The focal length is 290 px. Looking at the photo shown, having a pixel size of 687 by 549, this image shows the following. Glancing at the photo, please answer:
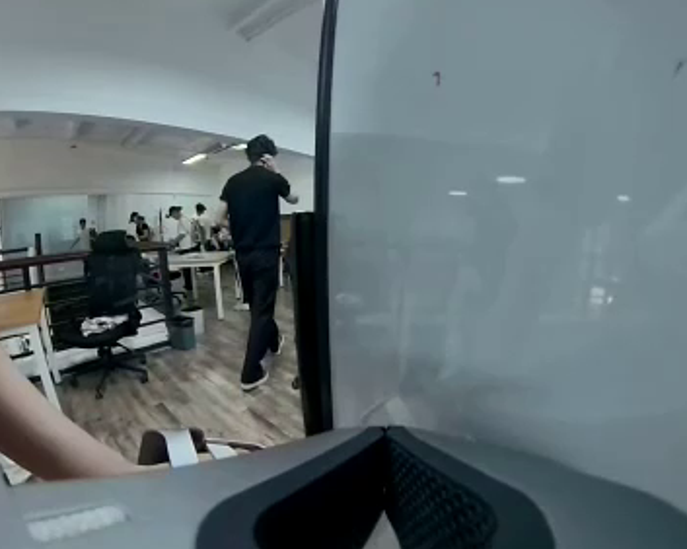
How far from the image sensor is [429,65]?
0.304 ft

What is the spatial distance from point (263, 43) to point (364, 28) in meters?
4.13

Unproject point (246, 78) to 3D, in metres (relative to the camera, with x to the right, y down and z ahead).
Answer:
(-1.203, -2.313, 3.133)

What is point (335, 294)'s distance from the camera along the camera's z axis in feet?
0.60

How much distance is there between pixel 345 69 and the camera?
0.500ft

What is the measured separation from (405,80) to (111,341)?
2.74 m

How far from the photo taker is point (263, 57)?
316.5 centimetres

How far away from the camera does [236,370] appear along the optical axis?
244.3cm

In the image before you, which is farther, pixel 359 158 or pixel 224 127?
pixel 224 127

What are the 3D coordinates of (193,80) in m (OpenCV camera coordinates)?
(-1.644, -2.054, 2.727)

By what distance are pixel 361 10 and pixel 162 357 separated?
314.3 cm

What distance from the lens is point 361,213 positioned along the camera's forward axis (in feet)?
0.49

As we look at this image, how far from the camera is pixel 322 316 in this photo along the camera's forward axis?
204mm

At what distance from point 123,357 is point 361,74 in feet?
9.88

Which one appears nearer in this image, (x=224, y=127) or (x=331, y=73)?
(x=331, y=73)

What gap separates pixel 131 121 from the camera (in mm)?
2442

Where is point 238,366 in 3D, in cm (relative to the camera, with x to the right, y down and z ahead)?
(-93.5, 80.2, 249.4)

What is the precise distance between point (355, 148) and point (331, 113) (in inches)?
1.75

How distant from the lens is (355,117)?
14.6 cm

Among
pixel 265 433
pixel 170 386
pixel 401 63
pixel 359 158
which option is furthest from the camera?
pixel 170 386

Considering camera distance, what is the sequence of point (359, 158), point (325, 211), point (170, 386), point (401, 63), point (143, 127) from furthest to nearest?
point (143, 127)
point (170, 386)
point (325, 211)
point (359, 158)
point (401, 63)

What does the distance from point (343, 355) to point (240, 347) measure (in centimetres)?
295.5

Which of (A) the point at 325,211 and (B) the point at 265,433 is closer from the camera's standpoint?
(A) the point at 325,211
